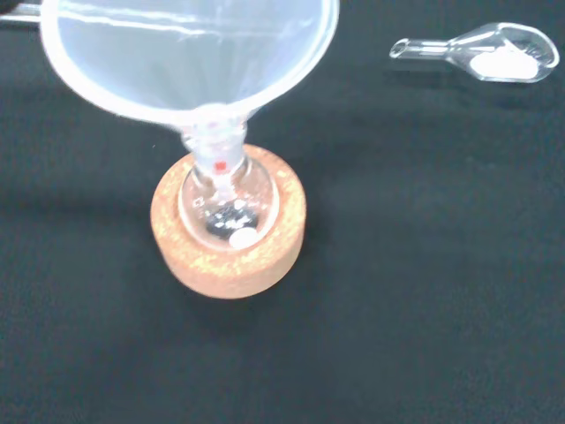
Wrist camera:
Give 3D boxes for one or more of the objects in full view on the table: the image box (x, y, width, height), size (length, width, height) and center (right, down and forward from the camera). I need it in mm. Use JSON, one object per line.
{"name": "glass weighing funnel", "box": [389, 23, 171, 60], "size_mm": [106, 30, 21], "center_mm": [125, -102, 351]}

